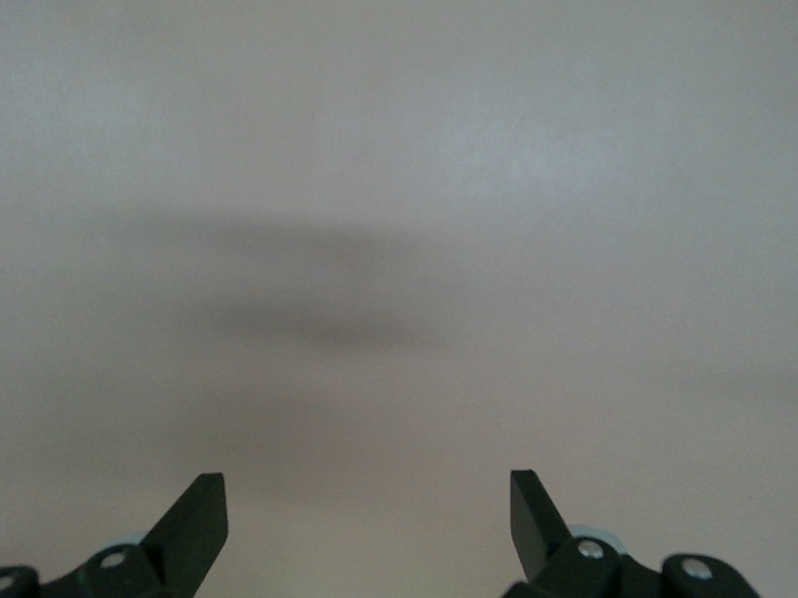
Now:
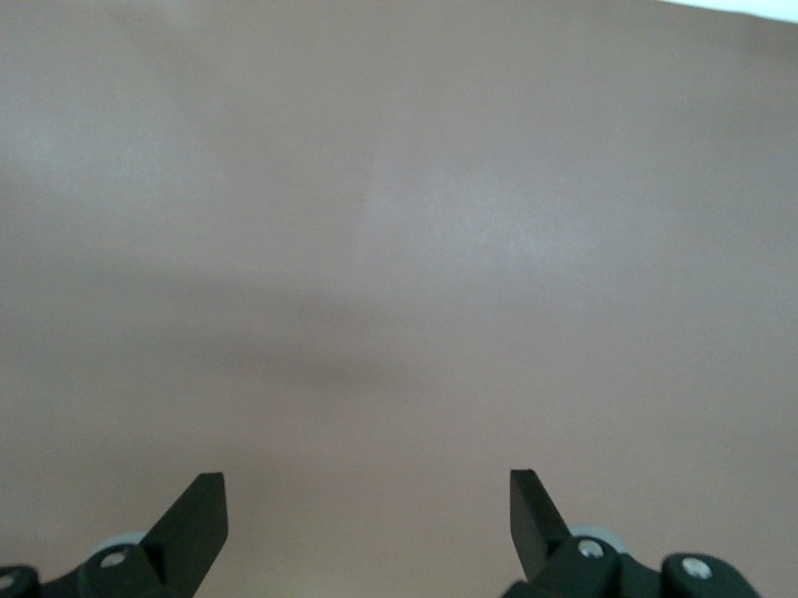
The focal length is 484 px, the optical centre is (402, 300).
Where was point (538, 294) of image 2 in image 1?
[551, 228]
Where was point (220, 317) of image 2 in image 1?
[153, 280]
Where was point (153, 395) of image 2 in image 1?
[89, 378]
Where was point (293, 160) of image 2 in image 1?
[219, 68]
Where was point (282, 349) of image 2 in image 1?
[233, 315]
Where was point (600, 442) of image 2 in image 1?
[632, 409]
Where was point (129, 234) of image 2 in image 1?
[25, 183]
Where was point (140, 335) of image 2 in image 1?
[61, 308]
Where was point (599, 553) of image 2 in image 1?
on the gripper
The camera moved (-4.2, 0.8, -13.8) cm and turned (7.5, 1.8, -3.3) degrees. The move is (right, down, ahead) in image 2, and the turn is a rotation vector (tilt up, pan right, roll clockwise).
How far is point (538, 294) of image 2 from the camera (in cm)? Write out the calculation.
In image 1: (551, 228)
Lens distortion: small
With the camera's turn undone = (551, 228) rotated by (-7.5, -1.8, 3.3) degrees = (535, 300)
Parallax in y = 300 - 294 = 6 px, too small to triangulate
Depth ≈ 63.4 cm
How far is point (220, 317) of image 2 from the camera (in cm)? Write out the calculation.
In image 1: (153, 280)
Lens distortion: small
With the camera's turn undone = (153, 280) rotated by (-7.5, -1.8, 3.3) degrees = (133, 329)
Parallax in x = 133 - 220 = -87 px
Pixels from centre = 133 - 402 = -269 px
Depth = (focal length * move right - pixels from centre * move ahead) / parallax = (484 * (-4.2) - (-269) * (-13.8)) / (-87) = (-2032.8 - 3712.2) / (-87) = -5745 / (-87) = 66.0 cm
